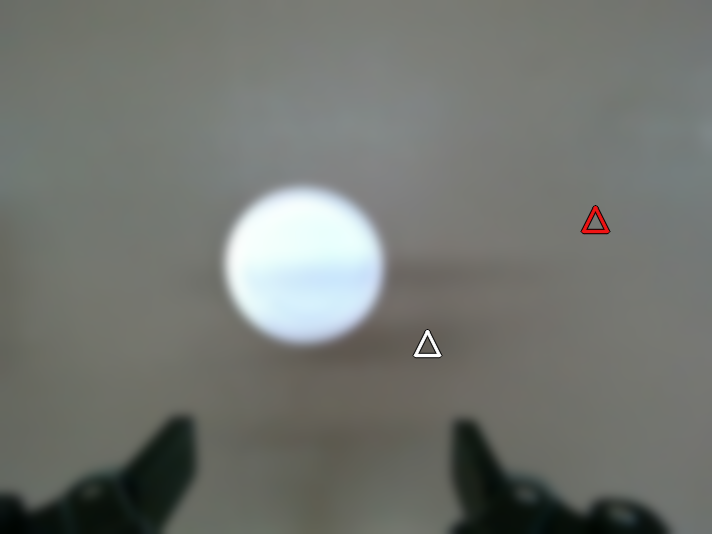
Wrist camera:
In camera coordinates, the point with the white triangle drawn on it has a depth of 55.5 centimeters.
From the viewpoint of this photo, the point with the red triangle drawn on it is 53.4 centimeters away.
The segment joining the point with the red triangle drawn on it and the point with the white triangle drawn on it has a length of 25.6 centimeters.
